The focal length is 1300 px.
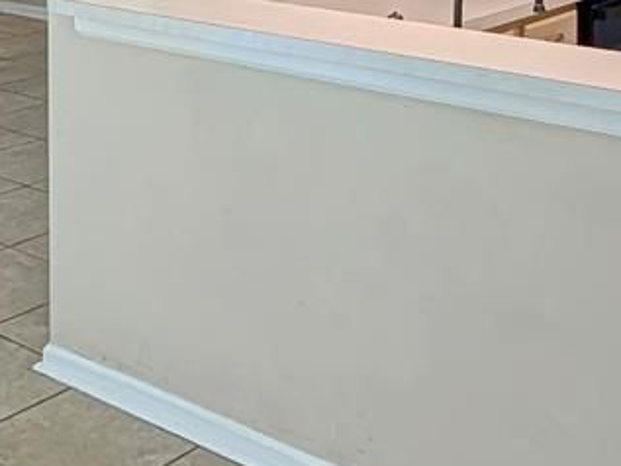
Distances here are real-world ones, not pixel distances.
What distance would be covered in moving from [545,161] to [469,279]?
0.93 feet

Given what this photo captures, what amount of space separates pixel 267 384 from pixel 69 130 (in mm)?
794

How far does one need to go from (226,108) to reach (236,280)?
37 cm

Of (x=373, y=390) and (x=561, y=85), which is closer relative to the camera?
(x=561, y=85)

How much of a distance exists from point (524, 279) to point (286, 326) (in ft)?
1.97

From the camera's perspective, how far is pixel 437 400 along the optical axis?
99.1 inches

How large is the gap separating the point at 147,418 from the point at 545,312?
112 cm

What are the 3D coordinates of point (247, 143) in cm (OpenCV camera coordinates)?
(-13, -19, 271)

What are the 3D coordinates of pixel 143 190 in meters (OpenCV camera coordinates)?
(-0.38, -0.10, 2.95)

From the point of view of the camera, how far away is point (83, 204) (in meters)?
3.10

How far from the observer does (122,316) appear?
3.10m

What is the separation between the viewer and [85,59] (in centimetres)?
301

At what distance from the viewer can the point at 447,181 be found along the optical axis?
2.39m

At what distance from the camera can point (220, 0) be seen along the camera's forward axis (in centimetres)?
293

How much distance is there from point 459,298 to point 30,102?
413cm

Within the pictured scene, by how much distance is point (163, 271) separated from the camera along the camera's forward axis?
2.96 meters

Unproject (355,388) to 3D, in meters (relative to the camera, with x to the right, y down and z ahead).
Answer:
(0.09, 0.31, 2.65)

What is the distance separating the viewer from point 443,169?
2.39 meters

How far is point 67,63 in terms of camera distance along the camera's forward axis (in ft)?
10.0
